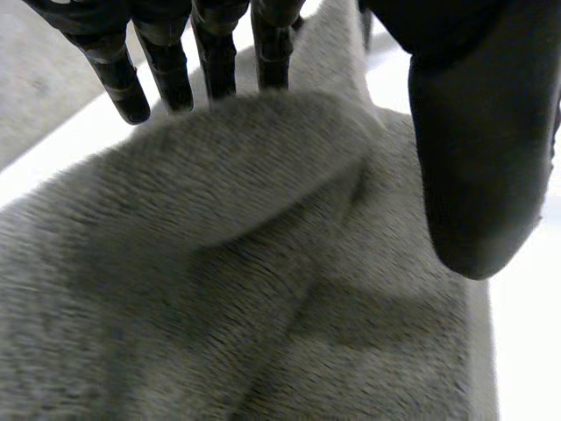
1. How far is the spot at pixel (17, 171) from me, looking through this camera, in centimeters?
56.0 centimeters
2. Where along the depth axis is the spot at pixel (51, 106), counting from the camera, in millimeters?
649 millimeters
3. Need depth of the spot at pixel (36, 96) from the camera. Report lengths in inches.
24.7 inches
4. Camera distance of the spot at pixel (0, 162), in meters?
0.589 meters
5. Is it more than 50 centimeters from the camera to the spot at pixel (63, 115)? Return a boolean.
True
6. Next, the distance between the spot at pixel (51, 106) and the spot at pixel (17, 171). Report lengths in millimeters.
161 millimeters
